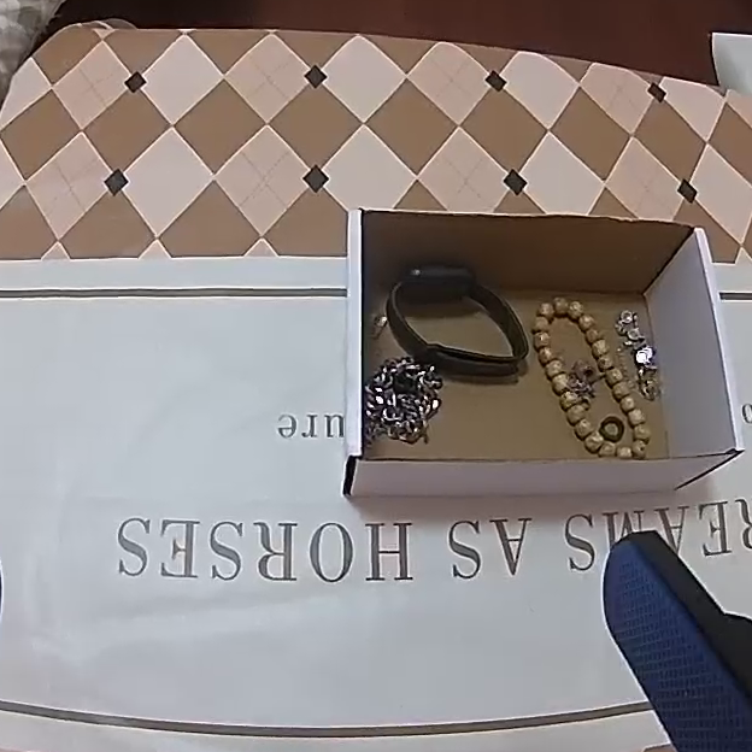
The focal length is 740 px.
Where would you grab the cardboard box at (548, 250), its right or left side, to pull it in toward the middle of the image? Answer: left
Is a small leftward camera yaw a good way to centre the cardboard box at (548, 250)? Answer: no
